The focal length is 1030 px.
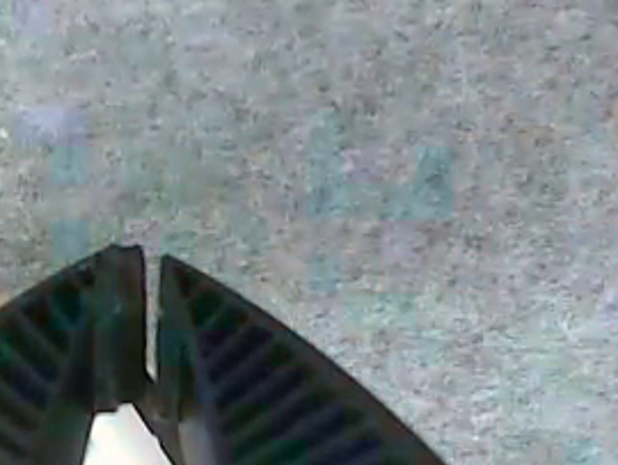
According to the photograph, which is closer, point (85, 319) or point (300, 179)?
point (85, 319)

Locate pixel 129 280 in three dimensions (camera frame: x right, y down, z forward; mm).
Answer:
(-23, 6, 130)

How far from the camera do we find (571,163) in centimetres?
21.1

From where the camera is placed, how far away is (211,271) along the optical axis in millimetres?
227

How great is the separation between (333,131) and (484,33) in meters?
0.035

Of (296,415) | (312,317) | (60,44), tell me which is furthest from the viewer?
(312,317)

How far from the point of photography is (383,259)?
226 mm

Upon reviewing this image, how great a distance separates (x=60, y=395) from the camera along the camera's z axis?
0.108m

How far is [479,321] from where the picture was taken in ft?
0.773

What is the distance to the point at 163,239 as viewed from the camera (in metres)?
0.222

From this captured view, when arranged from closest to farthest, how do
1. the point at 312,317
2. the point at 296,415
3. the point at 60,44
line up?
the point at 296,415 → the point at 60,44 → the point at 312,317

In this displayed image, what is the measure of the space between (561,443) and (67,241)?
0.126 meters

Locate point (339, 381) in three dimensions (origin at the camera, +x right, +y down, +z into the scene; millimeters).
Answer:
(3, 15, 110)

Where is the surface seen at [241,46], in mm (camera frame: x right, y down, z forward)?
(-13, -35, 195)

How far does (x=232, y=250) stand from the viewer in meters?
0.224

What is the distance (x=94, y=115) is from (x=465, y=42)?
2.92 inches

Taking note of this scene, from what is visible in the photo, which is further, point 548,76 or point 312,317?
point 312,317

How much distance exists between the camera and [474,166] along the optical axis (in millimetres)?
211

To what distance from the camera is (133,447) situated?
25.2 centimetres

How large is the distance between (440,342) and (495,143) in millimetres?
53

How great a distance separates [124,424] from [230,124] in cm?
8.6

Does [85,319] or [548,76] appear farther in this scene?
[548,76]
